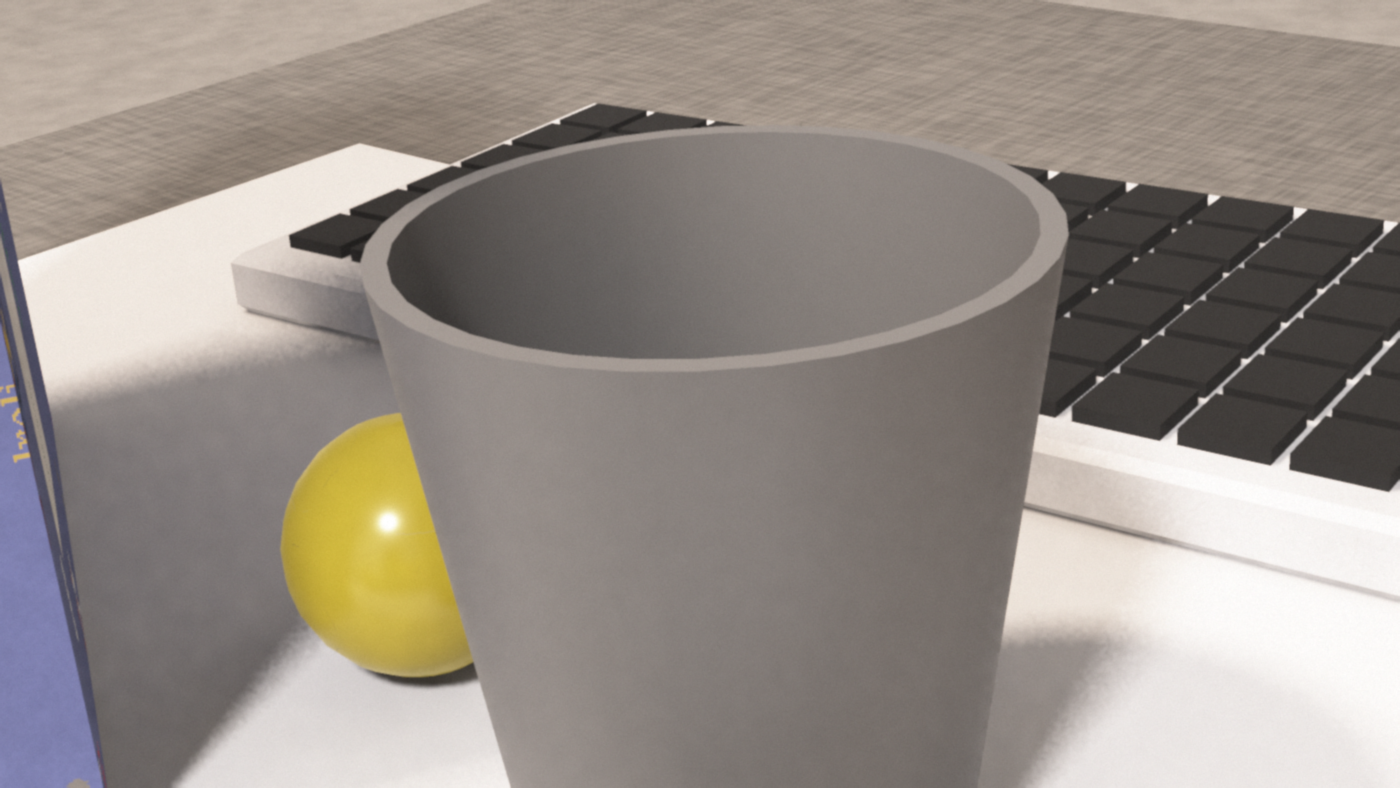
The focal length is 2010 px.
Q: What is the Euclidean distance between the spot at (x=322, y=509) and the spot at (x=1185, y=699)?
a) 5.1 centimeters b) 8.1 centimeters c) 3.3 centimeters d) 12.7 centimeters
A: d
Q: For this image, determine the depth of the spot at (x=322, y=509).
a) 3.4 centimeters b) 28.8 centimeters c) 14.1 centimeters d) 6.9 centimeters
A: b
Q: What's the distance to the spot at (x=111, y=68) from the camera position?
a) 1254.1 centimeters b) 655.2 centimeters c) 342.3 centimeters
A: c
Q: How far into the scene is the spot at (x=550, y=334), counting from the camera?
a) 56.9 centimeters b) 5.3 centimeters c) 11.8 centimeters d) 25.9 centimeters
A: d
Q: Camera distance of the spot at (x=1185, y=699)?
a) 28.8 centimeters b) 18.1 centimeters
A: a
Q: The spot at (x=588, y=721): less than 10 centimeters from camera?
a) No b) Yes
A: a
